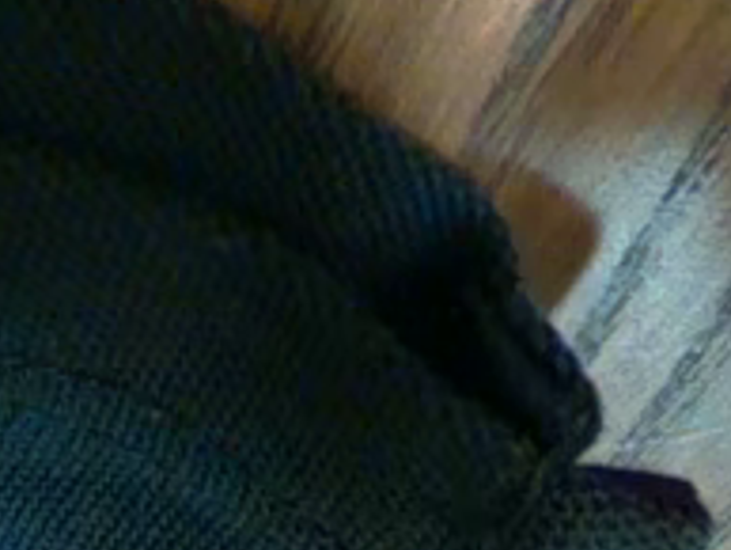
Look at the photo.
At what distance from the camera does point (448,491) appear? Round it. about 0.08 m
Are the camera and point (672,415) separated by more than 0.13 m? Yes or no? no
What distance separates point (660,267) from the camera? Round it. about 0.07 m
distance camera point (168,479)
Round it. about 0.08 m
Range to point (24,335)? Round it. about 0.07 m
Point (517,487) closer than 0.053 m to the lens? Yes or no? no
